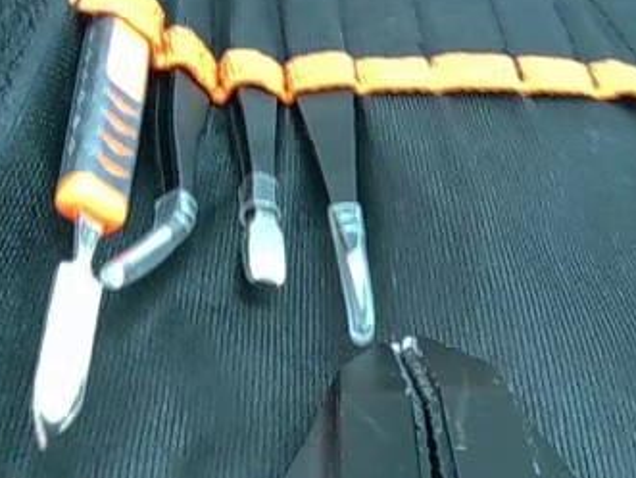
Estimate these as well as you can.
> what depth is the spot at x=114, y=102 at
11.6 cm
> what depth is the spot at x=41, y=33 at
11.7 cm
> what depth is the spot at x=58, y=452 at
8.8 cm
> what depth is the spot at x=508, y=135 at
13.9 cm
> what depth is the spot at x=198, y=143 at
13.0 cm
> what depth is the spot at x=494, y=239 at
12.0 cm
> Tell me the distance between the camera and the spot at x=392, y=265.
11.5 cm
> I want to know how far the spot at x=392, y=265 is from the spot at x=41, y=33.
6.4 cm
